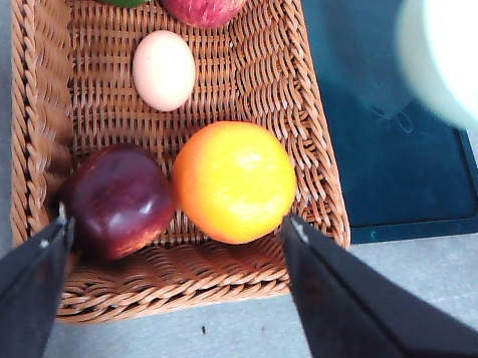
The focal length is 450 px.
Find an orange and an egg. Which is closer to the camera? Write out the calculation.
Orange: at (234, 175), depth ≈ 26.7 cm
Egg: at (163, 59), depth ≈ 30.5 cm
Depths: 26.7 < 30.5
Closer: orange
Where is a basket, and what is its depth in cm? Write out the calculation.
Pixel: (78, 105)
Edges: (12, 63), (311, 63)
Size in the image = 311 - 12 = 299 px
Physical size ≈ 19.7 cm
Distance = focal length * physical size / size in the image = 450 * 19.7 / 299 = 29.6 cm
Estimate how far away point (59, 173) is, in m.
0.28
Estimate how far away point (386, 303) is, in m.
0.08
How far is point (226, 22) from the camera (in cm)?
34.2
